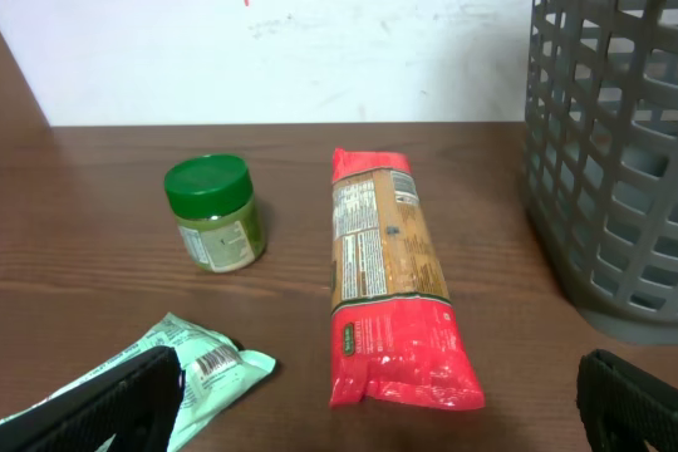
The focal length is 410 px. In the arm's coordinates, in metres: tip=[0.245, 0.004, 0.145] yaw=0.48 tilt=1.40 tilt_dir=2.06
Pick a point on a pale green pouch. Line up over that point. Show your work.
Pale green pouch: at (222, 369)
Spot straight below the gripper: below the picture
Error right in the picture ≈ -0.095 m
Error up in the picture ≈ 0.087 m
Picture right, in the arm's axes = (cos(yaw), sin(yaw)) = (cos(0.48), sin(0.48)) = (0.887, 0.462)
Picture up, in the arm's axes = (-sin(yaw), cos(yaw)) = (-0.462, 0.887)
Move = error right · picture right + error up · picture up = -0.095 · (0.887, 0.462) + 0.087 · (-0.462, 0.887) = (-0.124, 0.033) m
New position = tip + move = (0.245, 0.004) + (-0.124, 0.033) = (0.121, 0.037) m
Distance to move = √((-0.124)² + 0.033²) = 0.128 m
Lined up before moving (within 0.02 m)? 0.128 ≥ 0.02, so no
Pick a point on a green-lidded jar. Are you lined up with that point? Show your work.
Green-lidded jar: at (206, 183)
Spot straight below the gripper: below the picture
Error right in the picture ≈ -0.136 m
Error up in the picture ≈ 0.217 m
Picture right, in the arm's axes = (cos(yaw), sin(yaw)) = (cos(0.48), sin(0.48)) = (0.887, 0.462)
Picture up, in the arm's axes = (-sin(yaw), cos(yaw)) = (-0.462, 0.887)
Move = error right · picture right + error up · picture up = -0.136 · (0.887, 0.462) + 0.217 · (-0.462, 0.887) = (-0.221, 0.130) m
New position = tip + move = (0.245, 0.004) + (-0.221, 0.130) = (0.024, 0.134) m
Distance to move = √((-0.221)² + 0.130²) = 0.256 m
Lined up (within 0.02 m)? 0.256 ≥ 0.02, so no
